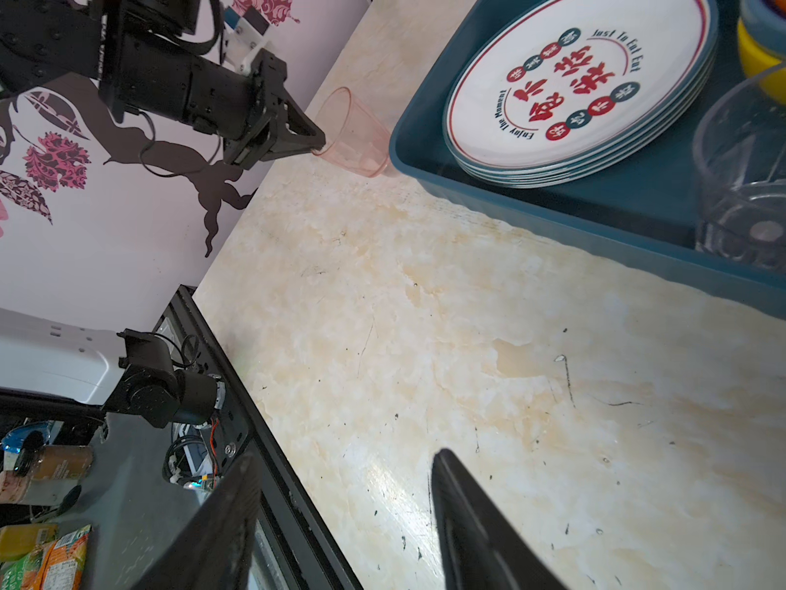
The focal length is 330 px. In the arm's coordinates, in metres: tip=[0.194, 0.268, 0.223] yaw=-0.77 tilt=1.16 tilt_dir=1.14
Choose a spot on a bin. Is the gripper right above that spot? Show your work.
Bin: pixel (549, 214)
Where the gripper would land: (515, 492)
Gap right in the image ≈ 0.080 m
Gap up in the image ≈ 0.146 m
Image right, in the arm's axes = (cos(yaw), sin(yaw)) = (cos(-0.77), sin(-0.77)) = (0.718, -0.696)
Image up, in the arm's axes = (-sin(yaw), cos(yaw)) = (0.696, 0.718)
Move = gap right × image right + gap up × image up = 0.080 × (0.718, -0.696) + 0.146 × (0.696, 0.718) = (0.159, 0.049) m
Target = tip + move = (0.194, 0.268) + (0.159, 0.049) = (0.353, 0.317) m
Distance to move = √(0.159² + 0.049²) = 0.166 m
Lined up (within 0.02 m)? 0.166 ≥ 0.02, so no
